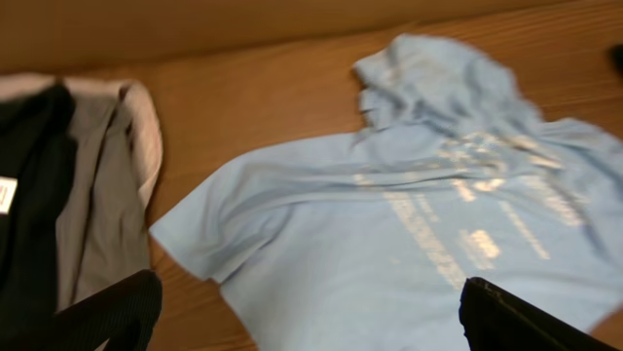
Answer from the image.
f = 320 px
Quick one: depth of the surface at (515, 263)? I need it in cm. 43
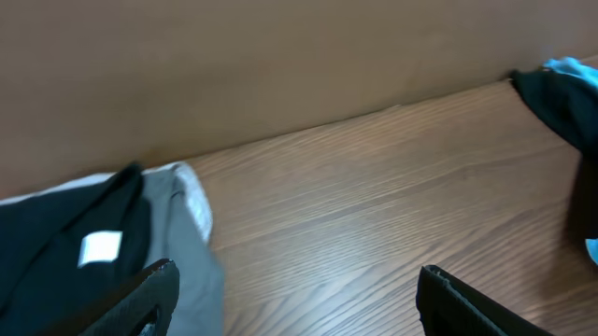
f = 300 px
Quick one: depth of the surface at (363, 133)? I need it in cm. 55
